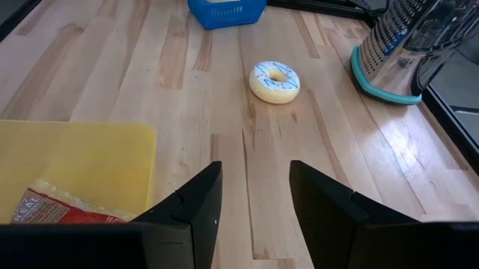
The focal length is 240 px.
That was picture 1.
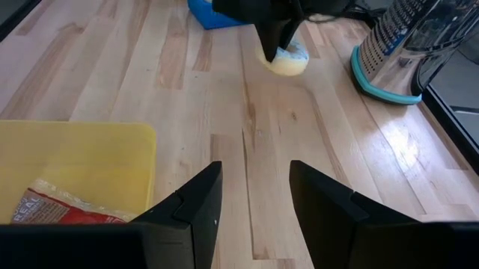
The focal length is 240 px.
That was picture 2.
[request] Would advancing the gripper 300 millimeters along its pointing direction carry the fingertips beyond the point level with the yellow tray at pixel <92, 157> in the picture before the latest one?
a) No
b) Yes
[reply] b
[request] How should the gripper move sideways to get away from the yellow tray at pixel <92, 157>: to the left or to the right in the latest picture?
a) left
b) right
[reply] b
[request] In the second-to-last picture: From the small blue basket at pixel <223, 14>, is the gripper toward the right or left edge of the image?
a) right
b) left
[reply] a
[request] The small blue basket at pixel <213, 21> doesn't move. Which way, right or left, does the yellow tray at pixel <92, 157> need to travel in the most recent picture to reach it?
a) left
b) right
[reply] b
